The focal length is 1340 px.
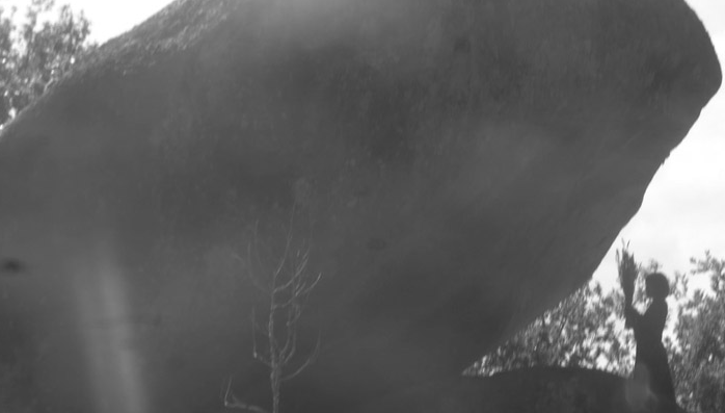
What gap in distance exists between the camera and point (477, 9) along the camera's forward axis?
1394 centimetres

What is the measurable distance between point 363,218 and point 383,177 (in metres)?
0.51

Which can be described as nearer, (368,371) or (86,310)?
(86,310)

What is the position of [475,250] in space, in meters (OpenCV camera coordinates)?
(1.31, 0.51, 15.66)

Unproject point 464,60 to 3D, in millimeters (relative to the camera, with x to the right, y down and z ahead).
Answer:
(1058, -1505, 13902)

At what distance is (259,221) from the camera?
13688 millimetres

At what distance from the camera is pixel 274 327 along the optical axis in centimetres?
1445

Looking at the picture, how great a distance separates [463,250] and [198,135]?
3.60 metres

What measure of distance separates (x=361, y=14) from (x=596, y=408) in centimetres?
518

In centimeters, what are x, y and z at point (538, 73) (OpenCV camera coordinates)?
(187, -141, 1431)

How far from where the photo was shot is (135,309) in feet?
45.1

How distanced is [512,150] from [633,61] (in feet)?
5.79

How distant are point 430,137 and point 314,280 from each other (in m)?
1.93

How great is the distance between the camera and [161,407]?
47.9 ft

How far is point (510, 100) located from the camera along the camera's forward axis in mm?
14232

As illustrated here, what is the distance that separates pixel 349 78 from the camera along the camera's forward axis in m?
13.7

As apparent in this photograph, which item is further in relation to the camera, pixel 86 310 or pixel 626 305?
pixel 626 305

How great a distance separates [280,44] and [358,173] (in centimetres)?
154

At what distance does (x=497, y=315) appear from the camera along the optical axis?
17021mm

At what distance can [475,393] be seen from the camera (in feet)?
51.7
